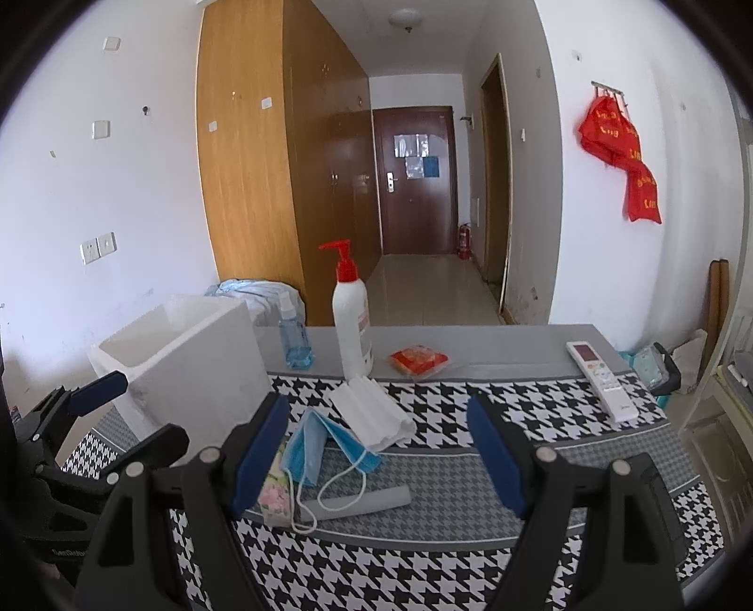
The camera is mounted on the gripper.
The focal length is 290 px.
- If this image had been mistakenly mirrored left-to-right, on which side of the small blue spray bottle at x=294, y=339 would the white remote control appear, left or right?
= left
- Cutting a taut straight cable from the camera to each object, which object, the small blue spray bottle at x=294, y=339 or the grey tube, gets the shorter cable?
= the grey tube
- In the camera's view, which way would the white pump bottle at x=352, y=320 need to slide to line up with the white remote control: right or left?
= right
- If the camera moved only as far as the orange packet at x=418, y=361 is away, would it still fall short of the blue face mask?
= no
